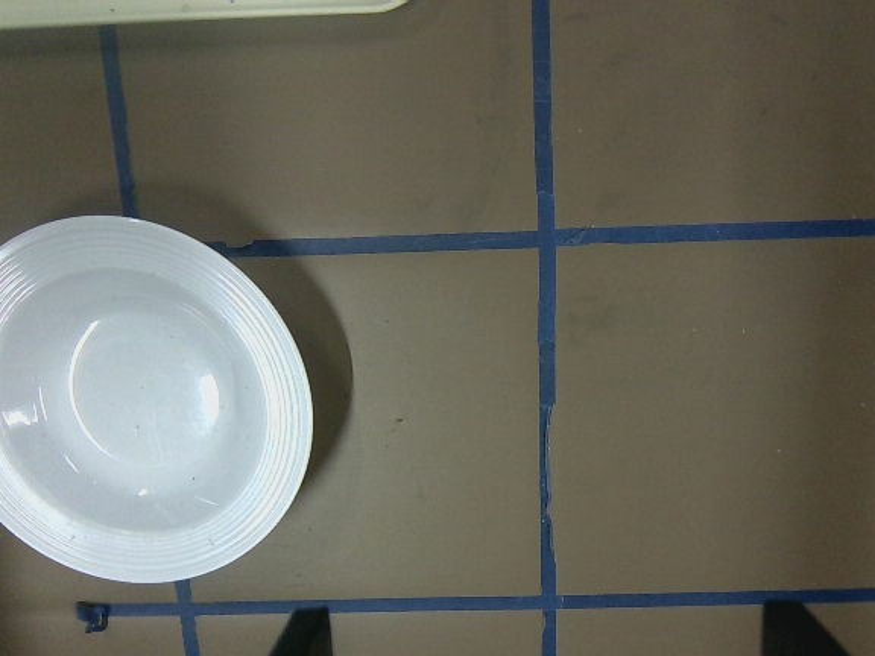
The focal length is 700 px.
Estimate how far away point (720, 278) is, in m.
0.42
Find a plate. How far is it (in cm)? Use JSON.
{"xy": [157, 416], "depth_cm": 43.8}
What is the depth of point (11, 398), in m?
0.42
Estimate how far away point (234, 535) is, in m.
0.43
